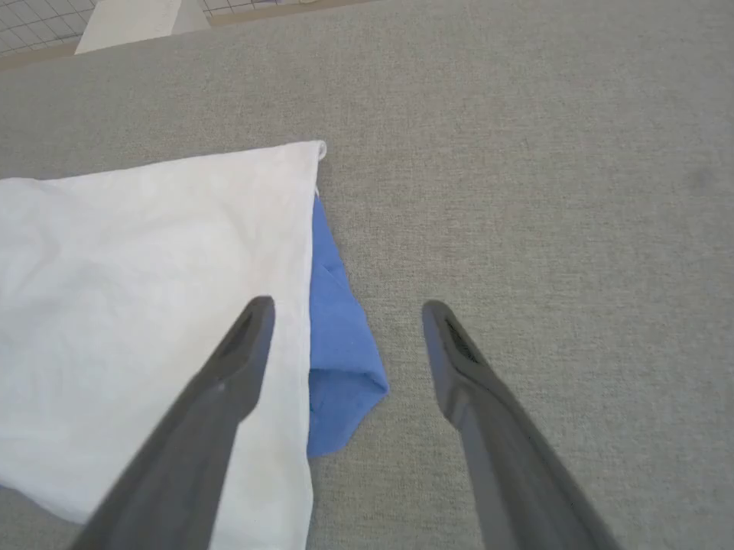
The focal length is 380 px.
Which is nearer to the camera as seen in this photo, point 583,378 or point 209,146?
point 583,378

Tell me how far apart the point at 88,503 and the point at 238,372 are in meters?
0.160

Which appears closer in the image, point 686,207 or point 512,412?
point 512,412

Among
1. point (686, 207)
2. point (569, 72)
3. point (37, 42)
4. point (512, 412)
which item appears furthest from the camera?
point (37, 42)

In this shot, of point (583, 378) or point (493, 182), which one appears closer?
point (583, 378)

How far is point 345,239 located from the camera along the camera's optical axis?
21.0 centimetres

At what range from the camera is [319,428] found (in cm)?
17.4

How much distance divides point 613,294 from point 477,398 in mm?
151

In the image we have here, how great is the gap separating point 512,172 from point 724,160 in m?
0.119

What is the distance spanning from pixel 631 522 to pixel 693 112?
22.8cm

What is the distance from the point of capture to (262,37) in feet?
0.966

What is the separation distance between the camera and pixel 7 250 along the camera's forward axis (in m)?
0.210

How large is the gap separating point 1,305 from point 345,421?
0.212 m

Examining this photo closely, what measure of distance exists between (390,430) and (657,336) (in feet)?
0.441

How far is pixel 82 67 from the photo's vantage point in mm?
311

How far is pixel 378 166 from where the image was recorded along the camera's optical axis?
0.746 feet

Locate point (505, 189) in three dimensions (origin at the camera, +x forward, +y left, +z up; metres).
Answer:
(0.216, -0.077, 0.048)

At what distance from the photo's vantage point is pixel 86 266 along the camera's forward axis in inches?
7.98

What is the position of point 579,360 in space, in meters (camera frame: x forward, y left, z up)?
(0.183, -0.098, -0.040)

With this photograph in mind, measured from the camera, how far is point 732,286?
196 millimetres

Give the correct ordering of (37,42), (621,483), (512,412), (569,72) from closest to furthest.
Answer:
(512,412)
(621,483)
(569,72)
(37,42)

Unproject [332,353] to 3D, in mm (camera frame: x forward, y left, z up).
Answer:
(175, 16, -37)

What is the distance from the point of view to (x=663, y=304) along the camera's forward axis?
0.193 m
